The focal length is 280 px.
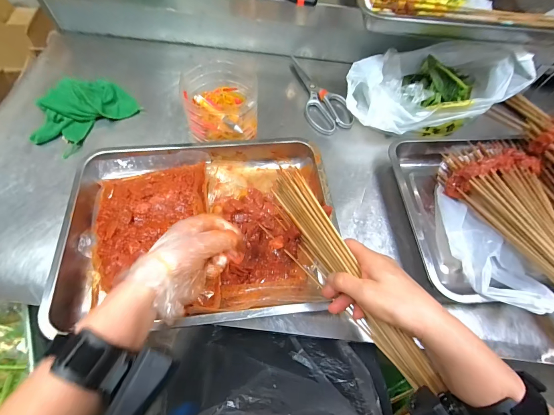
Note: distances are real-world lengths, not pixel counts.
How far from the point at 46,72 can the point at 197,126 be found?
42.5 cm

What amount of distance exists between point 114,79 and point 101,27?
0.213 meters

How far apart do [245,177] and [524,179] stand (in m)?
0.468

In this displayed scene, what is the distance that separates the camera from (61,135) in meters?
0.513

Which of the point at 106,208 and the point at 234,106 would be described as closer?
the point at 106,208

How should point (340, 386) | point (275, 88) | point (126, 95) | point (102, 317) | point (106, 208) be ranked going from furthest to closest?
point (275, 88), point (126, 95), point (106, 208), point (340, 386), point (102, 317)

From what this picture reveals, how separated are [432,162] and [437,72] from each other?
181 mm

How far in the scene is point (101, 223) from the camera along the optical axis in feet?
1.397

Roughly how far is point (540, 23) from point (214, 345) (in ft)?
2.501

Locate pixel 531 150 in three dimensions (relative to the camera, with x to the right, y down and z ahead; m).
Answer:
(0.434, -0.097, 0.470)

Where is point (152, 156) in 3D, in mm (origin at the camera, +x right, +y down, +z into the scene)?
(-214, -87, 476)

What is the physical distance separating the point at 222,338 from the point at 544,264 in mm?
489

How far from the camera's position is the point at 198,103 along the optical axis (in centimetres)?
52.2

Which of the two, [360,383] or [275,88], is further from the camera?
[275,88]

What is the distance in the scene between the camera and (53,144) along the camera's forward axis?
0.509 meters

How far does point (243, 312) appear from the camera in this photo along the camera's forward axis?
1.136 ft

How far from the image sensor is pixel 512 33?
50.4 centimetres

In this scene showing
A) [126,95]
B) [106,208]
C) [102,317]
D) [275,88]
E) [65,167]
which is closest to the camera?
[102,317]

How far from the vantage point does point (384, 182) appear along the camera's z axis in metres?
0.570

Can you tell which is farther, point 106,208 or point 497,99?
point 497,99

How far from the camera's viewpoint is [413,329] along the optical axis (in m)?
0.245

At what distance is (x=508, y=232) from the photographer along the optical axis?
1.468 feet

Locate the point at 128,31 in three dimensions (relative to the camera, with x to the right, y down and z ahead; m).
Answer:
(-0.373, -0.441, 0.692)
